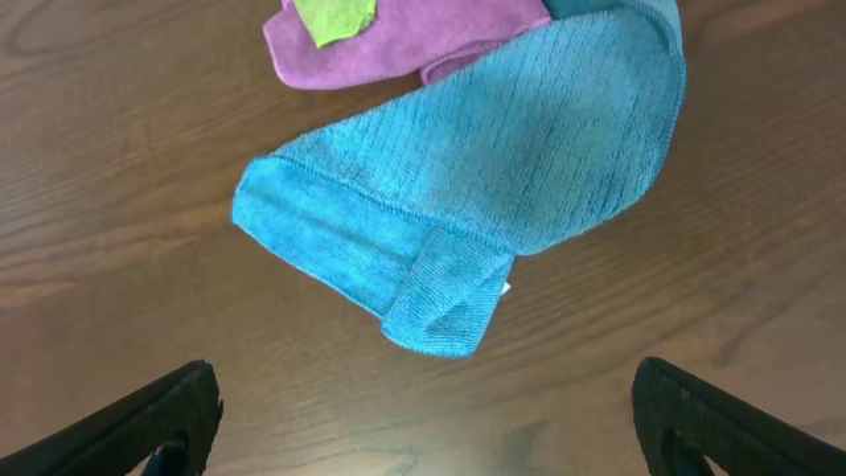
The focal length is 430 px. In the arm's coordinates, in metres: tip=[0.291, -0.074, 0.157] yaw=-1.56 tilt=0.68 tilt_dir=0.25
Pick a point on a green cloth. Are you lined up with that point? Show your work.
Green cloth: at (324, 21)
Spot straight below the gripper: (474, 358)
Gap right in the picture ≈ -0.088 m
Gap up in the picture ≈ 0.208 m
Picture right, in the arm's axes = (cos(yaw), sin(yaw)) = (cos(-1.56), sin(-1.56)) = (0.011, -1.000)
Picture up, in the arm's axes = (-sin(yaw), cos(yaw)) = (1.000, 0.011)
Move = gap right × picture right + gap up × picture up = -0.088 × (0.011, -1.000) + 0.208 × (1.000, 0.011) = (0.207, 0.090) m
New position = tip + move = (0.291, -0.074) + (0.207, 0.090) = (0.498, 0.016) m
Distance to move = √(0.207² + 0.090²) = 0.226 m
Lined up (within 0.02 m)? 0.226 ≥ 0.02, so no
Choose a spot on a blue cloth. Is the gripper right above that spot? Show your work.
Blue cloth: at (447, 183)
Spot straight below the gripper: (474, 358)
Gap right in the picture ≈ -0.013 m
Gap up in the picture ≈ 0.104 m
Picture right, in the arm's axes = (cos(yaw), sin(yaw)) = (cos(-1.56), sin(-1.56)) = (0.011, -1.000)
Picture up, in the arm's axes = (-sin(yaw), cos(yaw)) = (1.000, 0.011)
Move = gap right × picture right + gap up × picture up = -0.013 × (0.011, -1.000) + 0.104 × (1.000, 0.011) = (0.104, 0.014) m
New position = tip + move = (0.291, -0.074) + (0.104, 0.014) = (0.395, -0.060) m
Distance to move = √(0.104² + 0.014²) = 0.105 m
Lined up (within 0.02 m)? 0.105 ≥ 0.02, so no
